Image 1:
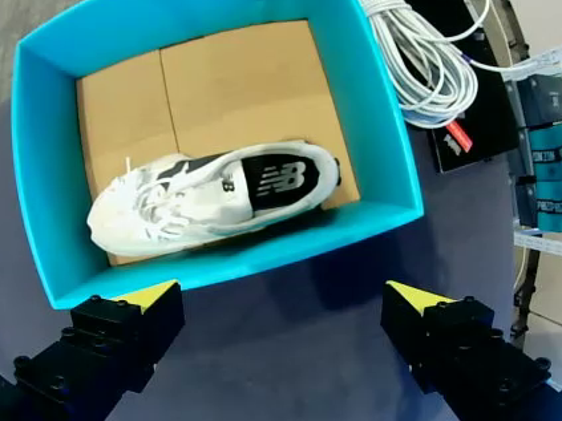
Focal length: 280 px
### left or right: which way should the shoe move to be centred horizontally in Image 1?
right

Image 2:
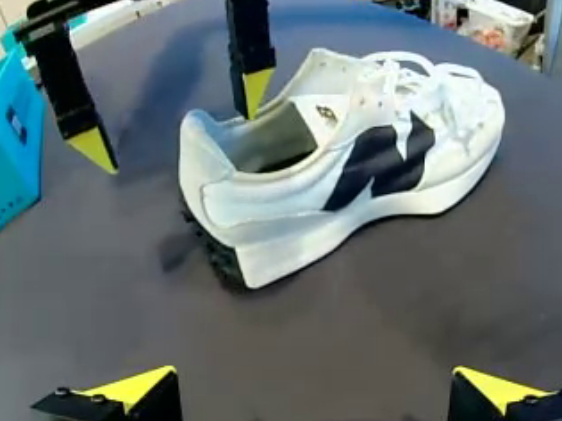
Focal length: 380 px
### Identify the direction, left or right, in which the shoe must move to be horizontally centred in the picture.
left

